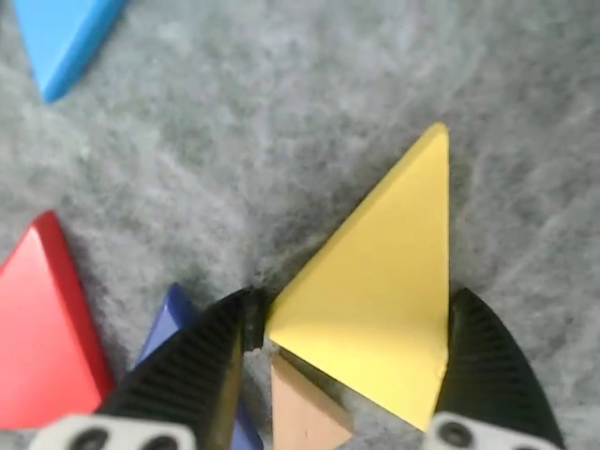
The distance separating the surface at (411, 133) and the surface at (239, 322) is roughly 0.06m.
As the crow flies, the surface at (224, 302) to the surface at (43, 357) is 0.05m.
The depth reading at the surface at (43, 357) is 0.12m.
